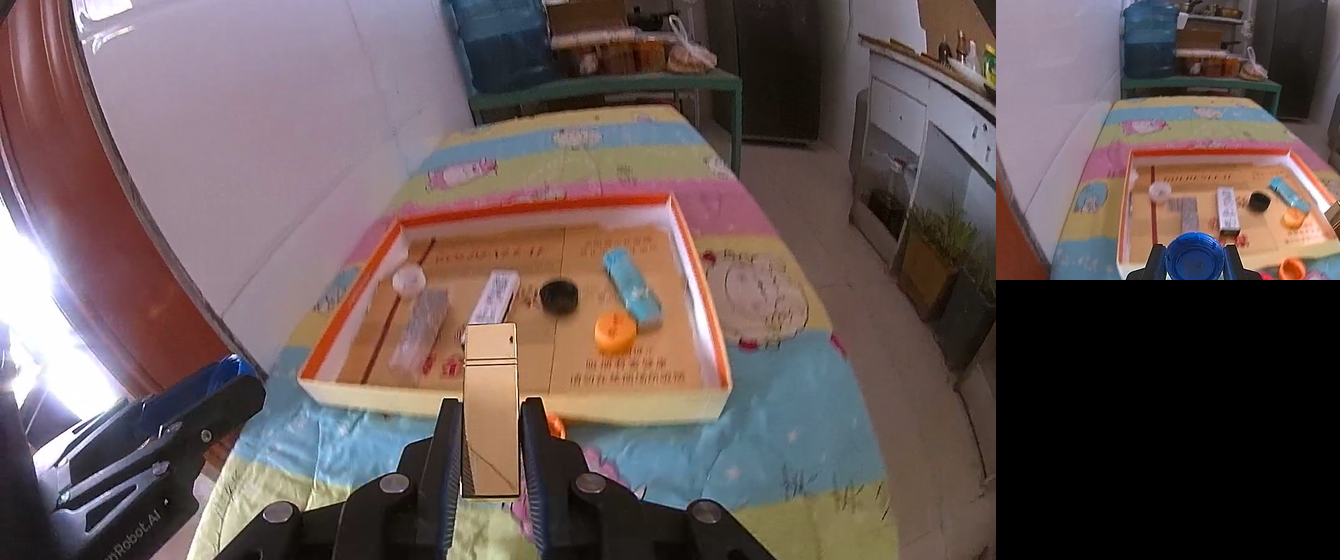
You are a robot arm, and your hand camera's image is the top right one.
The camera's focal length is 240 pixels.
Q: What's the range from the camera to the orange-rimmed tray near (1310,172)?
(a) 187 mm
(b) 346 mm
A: (b)
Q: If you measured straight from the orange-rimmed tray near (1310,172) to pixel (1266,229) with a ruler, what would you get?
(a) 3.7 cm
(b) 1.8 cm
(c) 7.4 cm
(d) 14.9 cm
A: (d)
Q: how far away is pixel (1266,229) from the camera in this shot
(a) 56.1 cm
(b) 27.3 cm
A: (b)
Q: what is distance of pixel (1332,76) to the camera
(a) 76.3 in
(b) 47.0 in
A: (a)
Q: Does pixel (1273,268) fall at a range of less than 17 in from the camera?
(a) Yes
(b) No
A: (a)
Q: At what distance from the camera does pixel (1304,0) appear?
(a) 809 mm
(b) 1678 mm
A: (b)
